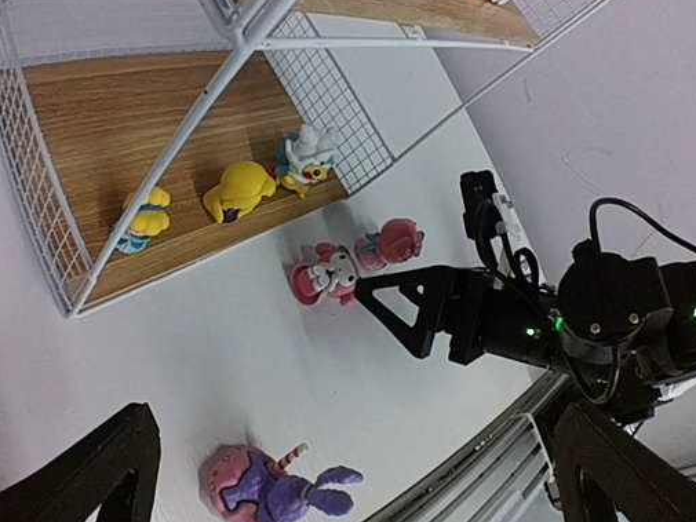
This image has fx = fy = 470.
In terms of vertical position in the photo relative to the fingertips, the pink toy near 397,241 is further up.
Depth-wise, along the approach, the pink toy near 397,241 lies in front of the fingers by 0.310 meters.
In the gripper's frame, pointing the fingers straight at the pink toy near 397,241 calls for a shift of 0.035 meters right and 0.135 meters down.
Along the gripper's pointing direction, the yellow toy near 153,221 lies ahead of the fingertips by 0.171 meters.
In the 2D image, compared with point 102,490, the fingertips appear higher.
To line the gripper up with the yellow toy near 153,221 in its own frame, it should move 0.124 meters left and 0.040 meters down.
